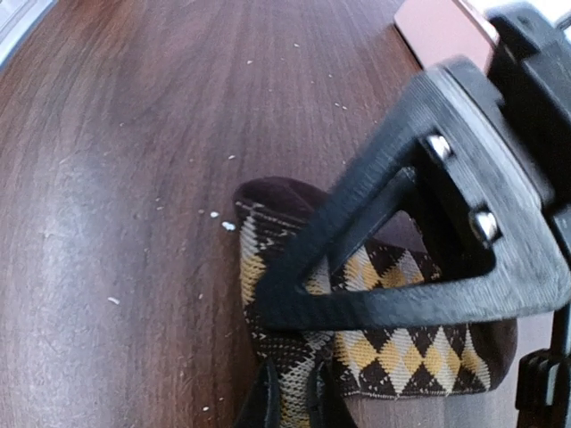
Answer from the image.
**Question:** From where this photo was taken, how far away is the spot at pixel (189, 296)?
(A) 3.9in (B) 2.5in (C) 1.6in
**Answer:** A

**Question:** depth from camera for the spot at pixel (237, 24)
(A) 3.9in (B) 11.6in (C) 6.7in (D) 2.3in
**Answer:** C

**Question:** Give me the depth of the spot at pixel (92, 250).
(A) 5.3in (B) 3.5in
**Answer:** B

**Question:** depth from camera for the spot at pixel (302, 281)
(A) 1.8in (B) 6.2in (C) 11.5in (D) 3.4in
**Answer:** D

**Question:** Estimate depth: the spot at pixel (338, 343).
(A) 1.6in (B) 4.3in (C) 2.6in
**Answer:** B

**Question:** Where along the depth axis is the spot at pixel (106, 57), counting from the camera?
(A) 4.7in (B) 2.8in
**Answer:** A

**Question:** Check whether the distance from the camera to the spot at pixel (178, 242) is below 3.1in.
(A) Yes (B) No
**Answer:** B

